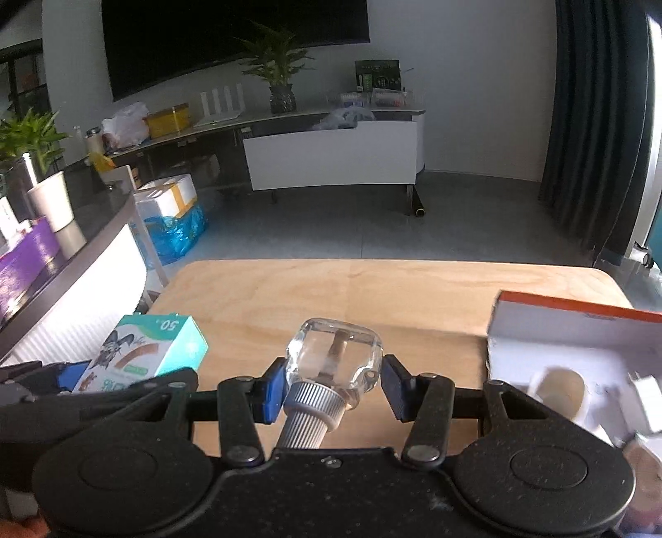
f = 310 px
> What is the depth value of the open orange-edged white box at (x=579, y=331)?
about 20.8 cm
> Estimate how far from the lens the point at (x=216, y=297) is.
about 32.0 cm
> Tell me the distance from the viewpoint to the point at (x=264, y=171).
about 102.4 cm
> I'm trying to tell which is farther from the camera, the point at (x=308, y=306) or the point at (x=491, y=421).
the point at (x=308, y=306)
> Which is further into the scene, the point at (x=353, y=418) or the point at (x=231, y=301)?
the point at (x=231, y=301)
> Give the depth of the point at (x=326, y=218) relative to the camera.
about 123.4 cm
> Kindly provide the distance between the point at (x=216, y=297) and the open orange-edged white box at (x=579, y=331).
about 36.4 cm
